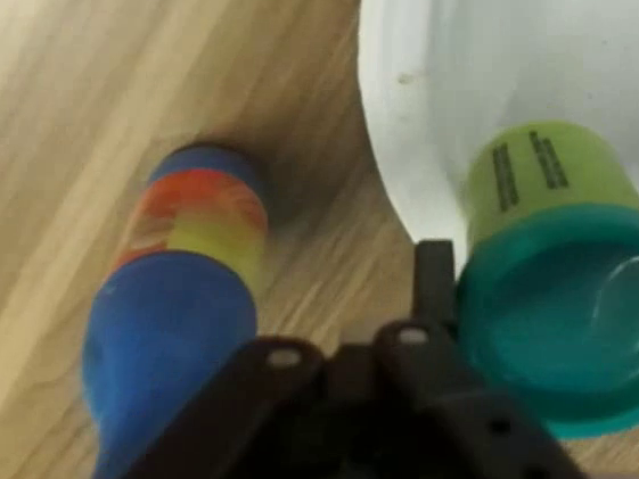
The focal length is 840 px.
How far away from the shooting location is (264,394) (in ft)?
0.367

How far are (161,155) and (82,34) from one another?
0.035 m

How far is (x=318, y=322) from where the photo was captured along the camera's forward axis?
0.246m

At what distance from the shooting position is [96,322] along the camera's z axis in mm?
167

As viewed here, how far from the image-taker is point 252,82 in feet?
0.679

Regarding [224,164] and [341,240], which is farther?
[341,240]

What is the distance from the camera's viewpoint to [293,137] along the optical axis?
0.705 ft

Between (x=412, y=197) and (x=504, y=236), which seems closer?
(x=504, y=236)

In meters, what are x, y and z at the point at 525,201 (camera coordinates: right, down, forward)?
(0.039, -0.007, 0.154)

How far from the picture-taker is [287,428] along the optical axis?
11.0 centimetres

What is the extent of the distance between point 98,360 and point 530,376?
0.262 ft

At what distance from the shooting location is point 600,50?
19.9cm

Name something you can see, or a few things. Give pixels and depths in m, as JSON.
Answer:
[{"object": "green tub", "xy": [571, 253], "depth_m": 0.143}, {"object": "blue bottle", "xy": [175, 321], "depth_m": 0.159}]

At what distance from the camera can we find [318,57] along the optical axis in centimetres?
20.3

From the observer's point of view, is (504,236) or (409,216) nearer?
(504,236)

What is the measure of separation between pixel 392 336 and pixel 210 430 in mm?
32

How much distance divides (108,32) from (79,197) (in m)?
0.046

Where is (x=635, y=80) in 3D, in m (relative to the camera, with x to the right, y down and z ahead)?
(0.080, -0.041, 0.203)
